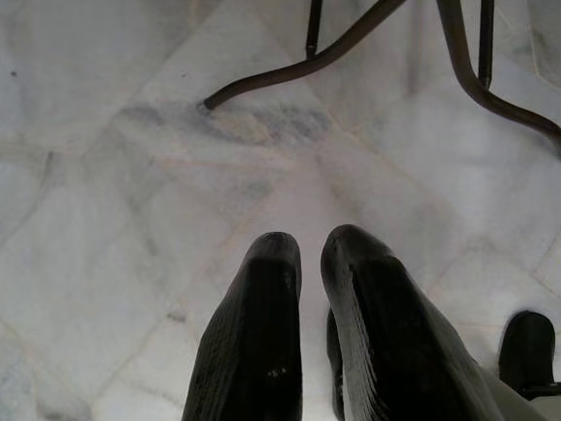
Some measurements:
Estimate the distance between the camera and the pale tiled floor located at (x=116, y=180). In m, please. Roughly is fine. 0.72 meters.
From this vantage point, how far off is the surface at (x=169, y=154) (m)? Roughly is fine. 0.72 meters.
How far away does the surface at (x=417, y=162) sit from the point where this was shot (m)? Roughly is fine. 0.68 meters.
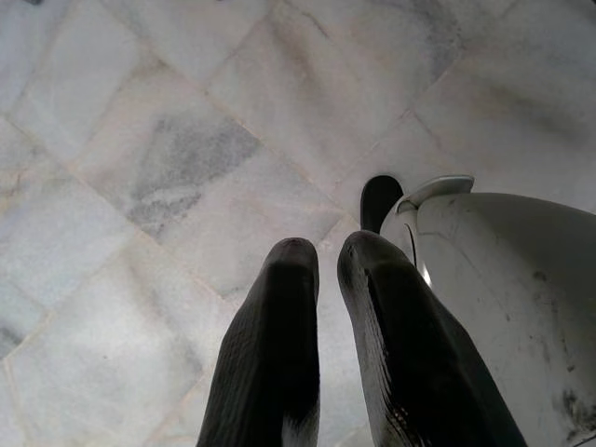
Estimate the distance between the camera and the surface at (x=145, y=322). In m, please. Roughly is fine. 0.68 meters.
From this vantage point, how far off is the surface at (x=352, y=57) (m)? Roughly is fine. 0.61 meters.
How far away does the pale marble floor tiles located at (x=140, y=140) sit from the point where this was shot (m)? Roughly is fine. 0.65 meters.
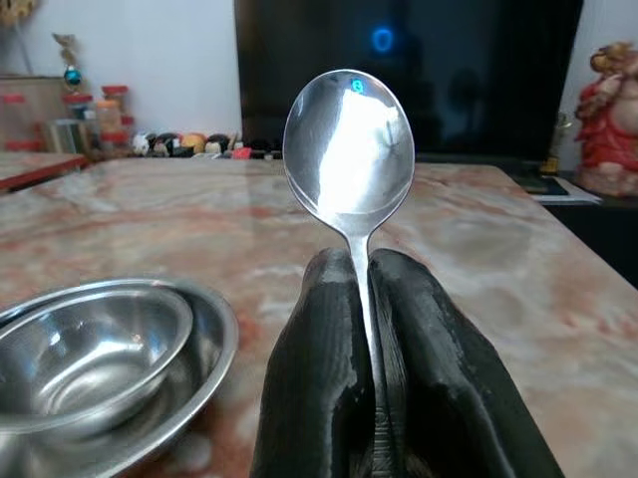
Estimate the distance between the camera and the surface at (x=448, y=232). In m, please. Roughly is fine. 0.49 meters.
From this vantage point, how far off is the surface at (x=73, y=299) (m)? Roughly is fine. 0.26 meters.
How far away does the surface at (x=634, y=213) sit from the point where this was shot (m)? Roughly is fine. 1.05 meters.
